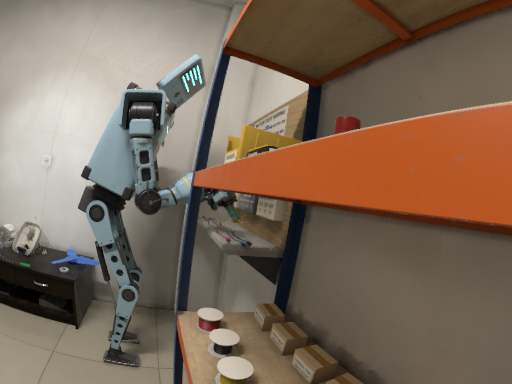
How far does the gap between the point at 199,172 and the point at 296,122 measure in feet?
1.783

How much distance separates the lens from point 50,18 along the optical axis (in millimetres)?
1109

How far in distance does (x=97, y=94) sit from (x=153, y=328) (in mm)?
1691

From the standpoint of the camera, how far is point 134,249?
1547mm

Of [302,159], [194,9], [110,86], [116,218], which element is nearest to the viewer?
[302,159]

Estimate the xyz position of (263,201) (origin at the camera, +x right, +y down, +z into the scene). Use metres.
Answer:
(0.032, 0.041, 1.030)

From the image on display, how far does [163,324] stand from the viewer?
141.2 centimetres

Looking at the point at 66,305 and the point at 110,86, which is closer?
the point at 66,305

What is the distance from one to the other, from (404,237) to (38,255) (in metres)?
1.910

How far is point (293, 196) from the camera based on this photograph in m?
0.166

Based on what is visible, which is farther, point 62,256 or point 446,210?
point 62,256

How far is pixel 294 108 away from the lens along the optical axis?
1011 mm

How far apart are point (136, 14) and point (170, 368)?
2496 millimetres

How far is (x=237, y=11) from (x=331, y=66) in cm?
143.6

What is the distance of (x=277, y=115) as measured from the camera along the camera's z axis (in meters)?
1.163

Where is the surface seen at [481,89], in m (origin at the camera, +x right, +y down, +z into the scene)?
(0.450, -0.204, 0.296)

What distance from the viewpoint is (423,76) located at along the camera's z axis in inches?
17.15

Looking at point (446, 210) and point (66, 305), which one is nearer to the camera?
point (446, 210)

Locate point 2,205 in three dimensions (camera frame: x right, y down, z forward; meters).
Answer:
(-1.948, 0.104, 1.101)

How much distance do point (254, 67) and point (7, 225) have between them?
222.2cm

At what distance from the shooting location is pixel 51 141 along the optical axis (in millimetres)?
1268

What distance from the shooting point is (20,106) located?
1122mm

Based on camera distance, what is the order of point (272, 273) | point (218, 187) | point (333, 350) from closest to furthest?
point (218, 187), point (333, 350), point (272, 273)
